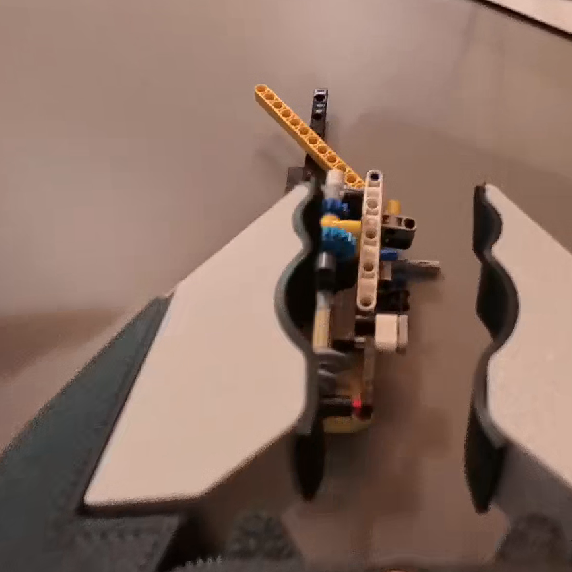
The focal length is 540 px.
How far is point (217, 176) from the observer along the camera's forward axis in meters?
0.301

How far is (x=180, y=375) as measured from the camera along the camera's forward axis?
85 millimetres

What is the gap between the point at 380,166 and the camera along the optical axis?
298 millimetres

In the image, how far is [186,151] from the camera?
1.019 ft

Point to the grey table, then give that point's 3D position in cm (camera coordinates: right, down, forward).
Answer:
[145,21], at (-8.7, -17.9, 37.5)

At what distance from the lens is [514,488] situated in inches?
2.75

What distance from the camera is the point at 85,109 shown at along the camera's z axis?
332 mm

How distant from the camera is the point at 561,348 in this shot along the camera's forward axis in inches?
3.03

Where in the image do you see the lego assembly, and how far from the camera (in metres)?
[362, 281], 0.209 metres

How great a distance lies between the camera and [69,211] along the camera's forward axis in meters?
0.293

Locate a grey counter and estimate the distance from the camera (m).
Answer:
(145, 77), 0.344 m
